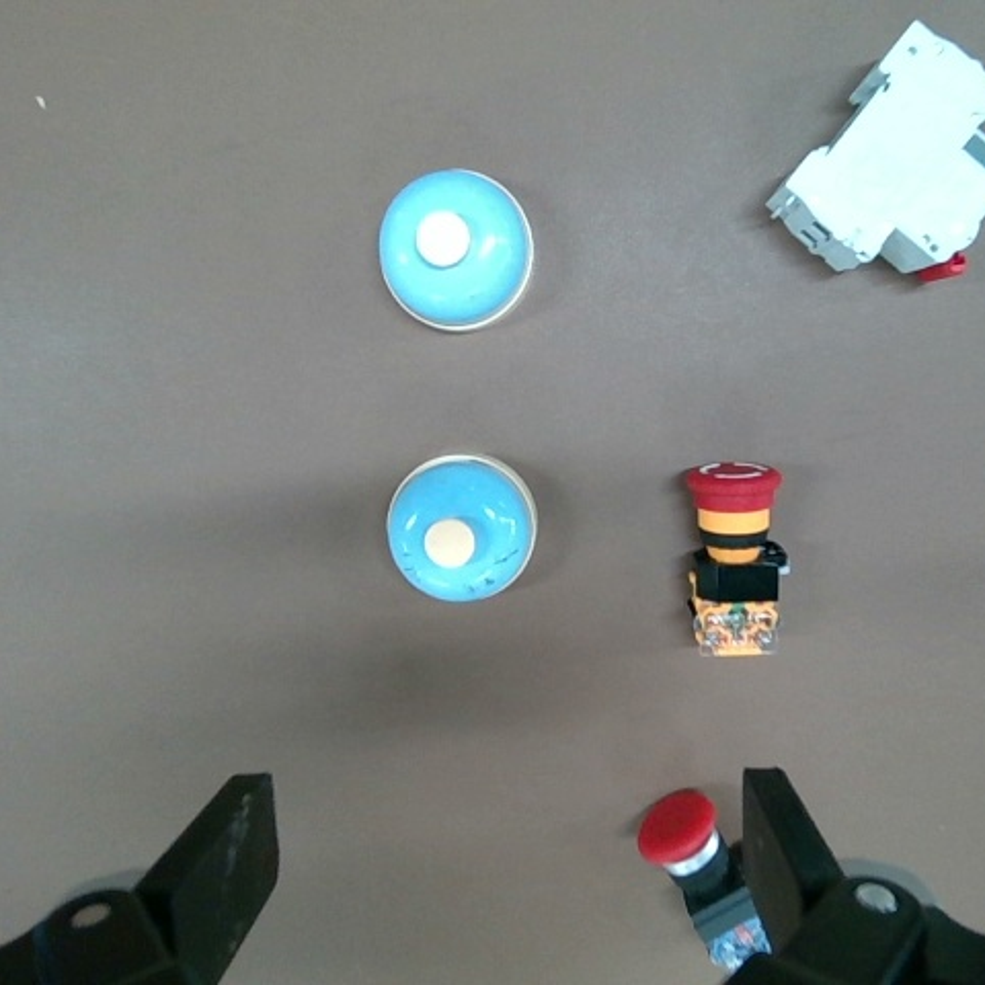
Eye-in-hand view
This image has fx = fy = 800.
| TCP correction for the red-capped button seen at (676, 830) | 63 mm right / 107 mm down |
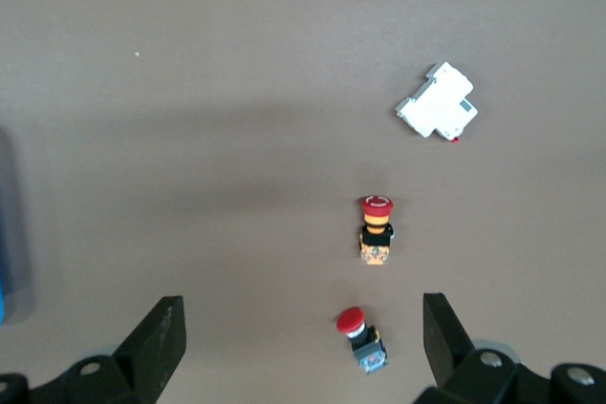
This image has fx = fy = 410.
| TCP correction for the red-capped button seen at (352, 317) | 42 mm right / 186 mm down |
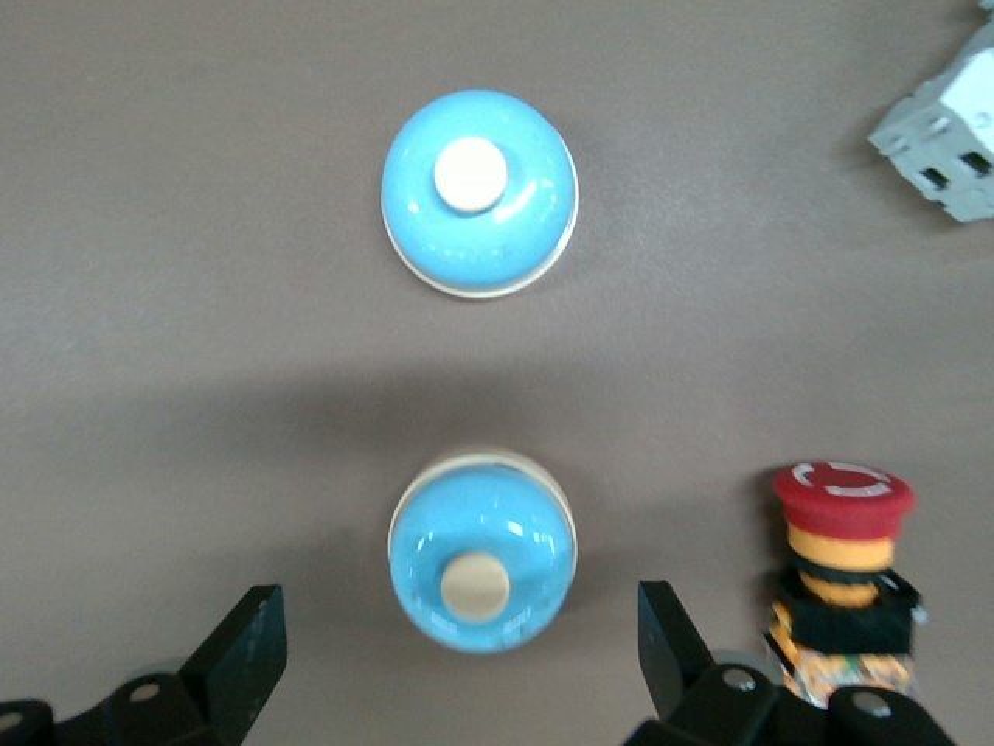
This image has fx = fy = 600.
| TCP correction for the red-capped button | 110 mm right / 21 mm up |
